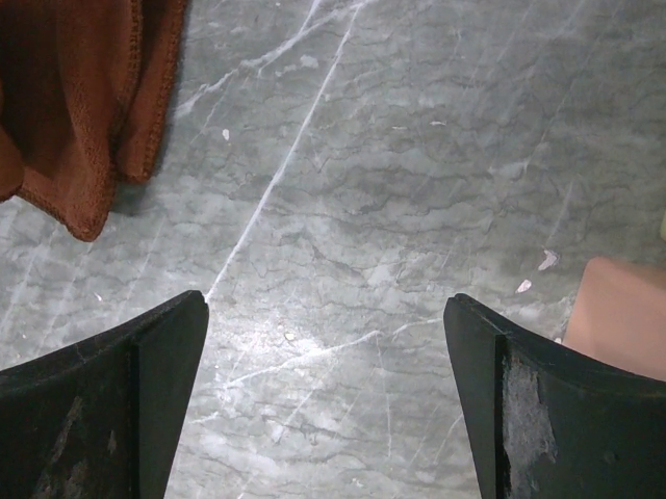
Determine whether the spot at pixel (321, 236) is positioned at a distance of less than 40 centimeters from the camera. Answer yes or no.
yes
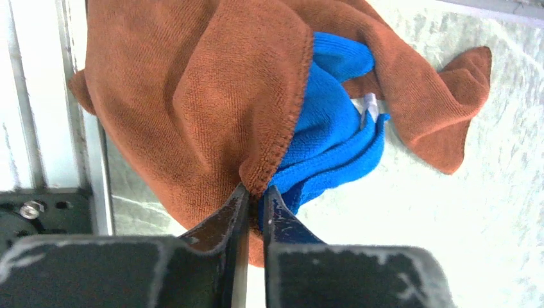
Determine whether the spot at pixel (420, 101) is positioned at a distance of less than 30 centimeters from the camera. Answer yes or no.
yes
